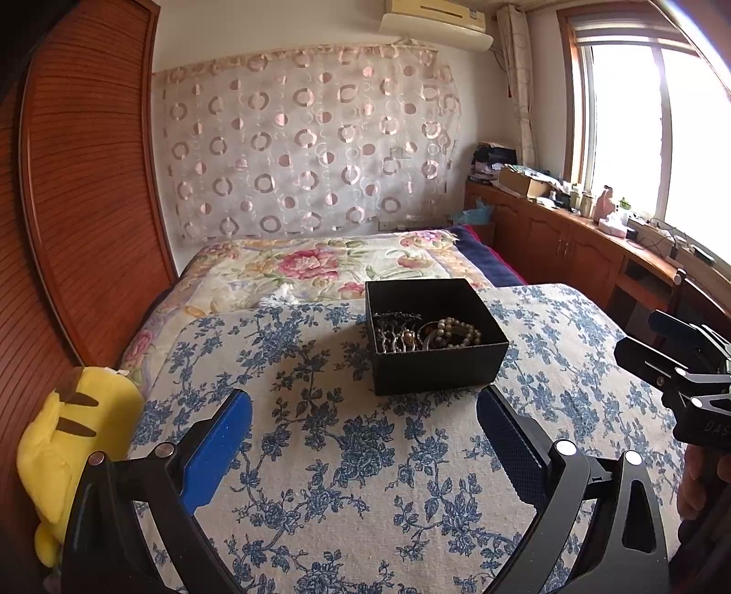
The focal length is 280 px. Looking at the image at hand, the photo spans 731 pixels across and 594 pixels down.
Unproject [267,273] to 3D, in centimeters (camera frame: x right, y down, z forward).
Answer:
(-41.4, -15.7, 113.7)

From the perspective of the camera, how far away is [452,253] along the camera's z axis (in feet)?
4.229

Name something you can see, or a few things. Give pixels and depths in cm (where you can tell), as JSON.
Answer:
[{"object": "black open box", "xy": [437, 361], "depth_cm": 23.7}, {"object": "pearl bracelet", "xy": [459, 331]}, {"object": "floral quilt", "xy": [329, 265], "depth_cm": 118.2}, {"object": "wooden cabinet", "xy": [571, 247], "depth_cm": 118.6}, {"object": "metal hair comb", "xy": [393, 336], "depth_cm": 30.9}, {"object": "yellow plush toy", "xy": [69, 439]}]

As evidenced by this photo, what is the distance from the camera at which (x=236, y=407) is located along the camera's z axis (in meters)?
0.093

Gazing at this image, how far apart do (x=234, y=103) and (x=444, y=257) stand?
1.778m

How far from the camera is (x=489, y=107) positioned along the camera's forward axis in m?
1.727

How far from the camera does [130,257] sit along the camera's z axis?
764 mm

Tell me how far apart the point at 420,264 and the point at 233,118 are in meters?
1.681

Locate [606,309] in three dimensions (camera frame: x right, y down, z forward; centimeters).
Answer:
(120.8, -0.7, 101.8)

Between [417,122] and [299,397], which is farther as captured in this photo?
[417,122]

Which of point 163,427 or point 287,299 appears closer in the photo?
point 163,427

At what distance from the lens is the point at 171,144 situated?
1.440 m

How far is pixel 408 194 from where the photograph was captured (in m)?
2.057

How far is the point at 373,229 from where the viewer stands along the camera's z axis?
218.3cm

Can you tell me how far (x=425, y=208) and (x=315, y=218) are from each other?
0.879 meters

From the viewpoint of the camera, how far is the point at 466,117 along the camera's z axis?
177.1 cm

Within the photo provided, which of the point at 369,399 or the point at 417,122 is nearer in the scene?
the point at 369,399

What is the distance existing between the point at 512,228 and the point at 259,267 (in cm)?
158.3
